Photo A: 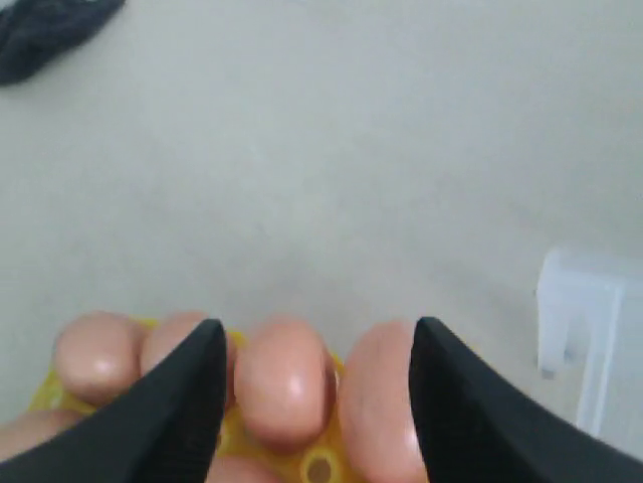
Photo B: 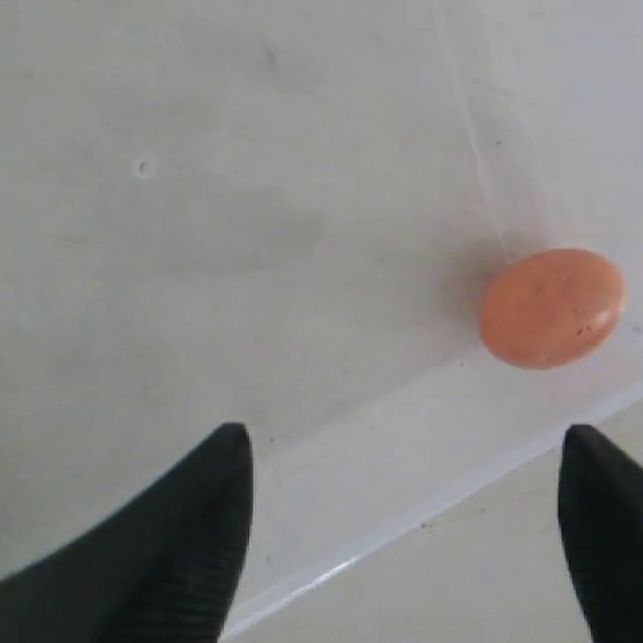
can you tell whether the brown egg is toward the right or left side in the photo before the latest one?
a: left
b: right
a
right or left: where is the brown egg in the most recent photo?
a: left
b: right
b
